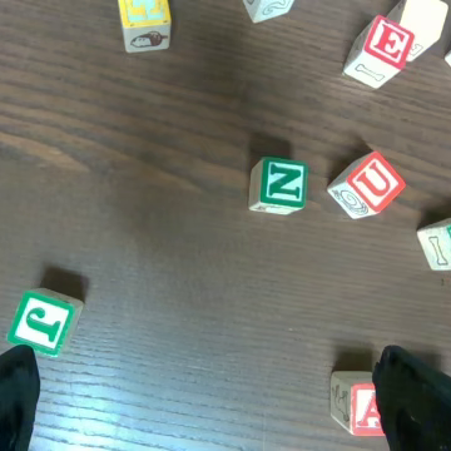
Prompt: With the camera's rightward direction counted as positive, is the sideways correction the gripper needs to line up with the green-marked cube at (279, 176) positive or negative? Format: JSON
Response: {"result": "positive"}

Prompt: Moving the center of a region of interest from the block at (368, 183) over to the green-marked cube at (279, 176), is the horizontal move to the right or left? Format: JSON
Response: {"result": "left"}

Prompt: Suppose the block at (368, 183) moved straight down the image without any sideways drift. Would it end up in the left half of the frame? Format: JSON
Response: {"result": "no"}

